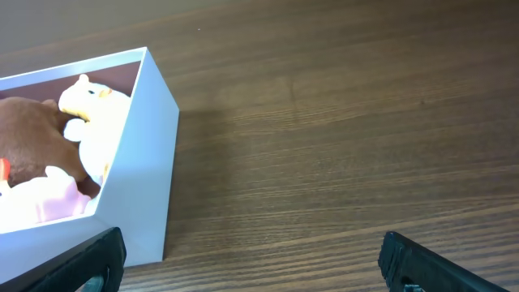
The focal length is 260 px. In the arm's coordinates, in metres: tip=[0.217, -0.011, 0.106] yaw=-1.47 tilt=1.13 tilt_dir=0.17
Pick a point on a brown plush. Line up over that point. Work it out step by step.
Brown plush: at (35, 147)
Spot straight below the gripper: below the picture
Offset right in the picture ≈ -0.216 m
Offset up in the picture ≈ 0.116 m
Picture right, in the arm's axes = (cos(yaw), sin(yaw)) = (cos(-1.47), sin(-1.47)) = (0.101, -0.995)
Picture up, in the arm's axes = (-sin(yaw), cos(yaw)) = (0.995, 0.101)
Move = offset right * picture right + offset up * picture up = -0.216 * (0.101, -0.995) + 0.116 * (0.995, 0.101) = (0.094, 0.227) m
Target = tip + move = (0.217, -0.011) + (0.094, 0.227) = (0.311, 0.216) m
Length of the move = sqrt(0.094^2 + 0.227^2) = 0.246 m
Lined up before moving (within 0.02 m)? 0.246 >= 0.02, so no
